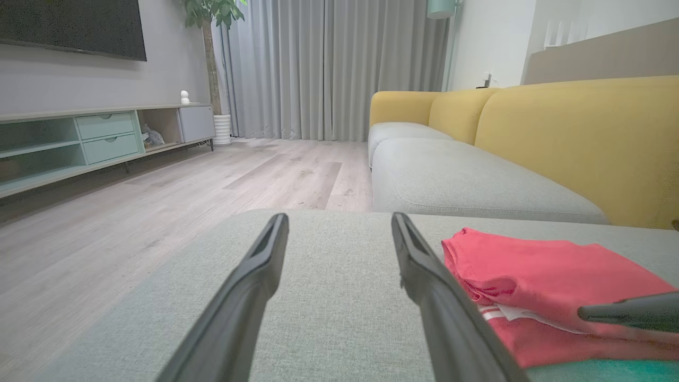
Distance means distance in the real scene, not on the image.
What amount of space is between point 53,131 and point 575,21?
10.212ft

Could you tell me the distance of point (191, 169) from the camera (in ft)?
7.037

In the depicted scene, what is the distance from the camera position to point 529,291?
0.214 meters

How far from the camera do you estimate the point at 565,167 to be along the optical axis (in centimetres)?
82.6

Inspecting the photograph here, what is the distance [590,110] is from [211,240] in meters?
1.077

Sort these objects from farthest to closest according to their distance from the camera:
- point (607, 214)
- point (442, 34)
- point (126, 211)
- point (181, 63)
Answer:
point (442, 34), point (181, 63), point (126, 211), point (607, 214)

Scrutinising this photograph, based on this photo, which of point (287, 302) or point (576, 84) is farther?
point (576, 84)

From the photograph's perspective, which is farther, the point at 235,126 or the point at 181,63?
the point at 235,126

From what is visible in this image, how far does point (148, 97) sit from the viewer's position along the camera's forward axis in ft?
7.528

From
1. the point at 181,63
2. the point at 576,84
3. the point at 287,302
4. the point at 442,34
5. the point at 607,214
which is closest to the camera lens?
the point at 287,302

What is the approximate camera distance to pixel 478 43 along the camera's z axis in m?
2.262

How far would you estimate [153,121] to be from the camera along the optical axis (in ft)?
7.525

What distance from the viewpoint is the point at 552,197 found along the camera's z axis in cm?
65.2

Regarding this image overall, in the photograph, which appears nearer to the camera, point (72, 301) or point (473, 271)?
point (473, 271)

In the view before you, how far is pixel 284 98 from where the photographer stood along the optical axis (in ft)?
11.827

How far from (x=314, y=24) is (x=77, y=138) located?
2.881m

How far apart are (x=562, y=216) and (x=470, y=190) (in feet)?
0.711

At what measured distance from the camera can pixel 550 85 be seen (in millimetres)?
1003

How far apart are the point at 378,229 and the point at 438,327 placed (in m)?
0.350

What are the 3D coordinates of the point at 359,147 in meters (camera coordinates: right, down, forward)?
(0.253, -0.704, 3.306)

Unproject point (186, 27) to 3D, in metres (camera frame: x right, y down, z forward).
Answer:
(-1.655, -1.888, 2.704)

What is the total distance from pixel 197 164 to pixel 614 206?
260.0 cm

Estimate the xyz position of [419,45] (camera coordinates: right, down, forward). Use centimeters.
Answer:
(101.7, -199.1, 322.8)
